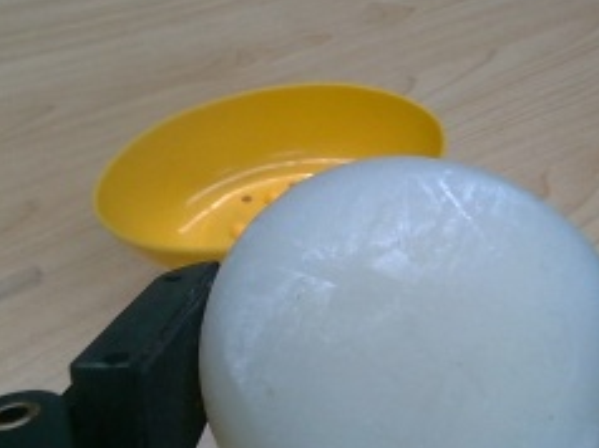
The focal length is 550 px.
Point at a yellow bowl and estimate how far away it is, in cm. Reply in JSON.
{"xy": [184, 190], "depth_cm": 21.0}
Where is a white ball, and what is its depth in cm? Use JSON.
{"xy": [421, 371], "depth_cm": 7.1}
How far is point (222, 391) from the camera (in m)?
0.074
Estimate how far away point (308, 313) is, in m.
0.075
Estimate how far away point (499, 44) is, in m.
0.350
